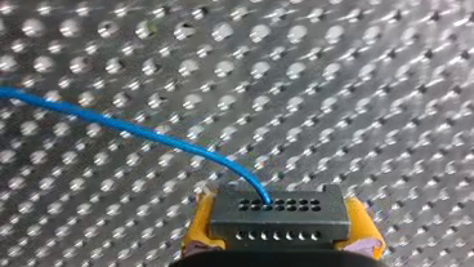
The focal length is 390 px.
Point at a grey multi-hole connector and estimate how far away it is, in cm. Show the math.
Position in the image: (304, 222)
Opposite edges: (210, 217), (348, 217)
Apparent span = 348 - 210 = 138 px
True span ≈ 3.6 cm
Depth = focal length · true span / apparent span = 390 · 3.6 / 138 = 10.2 cm
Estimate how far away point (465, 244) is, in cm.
26.3
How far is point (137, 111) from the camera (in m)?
0.221
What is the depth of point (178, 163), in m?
0.236
